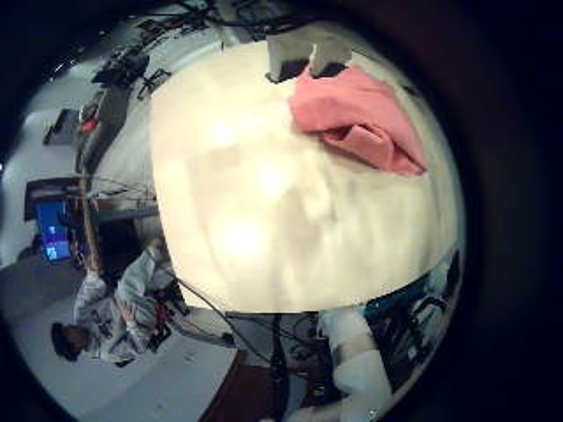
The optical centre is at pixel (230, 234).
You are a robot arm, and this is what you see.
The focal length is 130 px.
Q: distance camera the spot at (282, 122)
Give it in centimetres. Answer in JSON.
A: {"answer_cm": 18.7}
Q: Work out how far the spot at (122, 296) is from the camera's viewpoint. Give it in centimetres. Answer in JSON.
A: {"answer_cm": 64.2}
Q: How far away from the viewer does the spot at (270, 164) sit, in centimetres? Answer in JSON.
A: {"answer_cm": 21.4}
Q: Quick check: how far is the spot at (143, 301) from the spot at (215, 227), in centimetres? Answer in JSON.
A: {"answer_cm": 87.0}
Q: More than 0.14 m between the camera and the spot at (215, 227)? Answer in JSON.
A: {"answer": true}
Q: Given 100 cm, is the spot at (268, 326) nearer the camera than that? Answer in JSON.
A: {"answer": true}
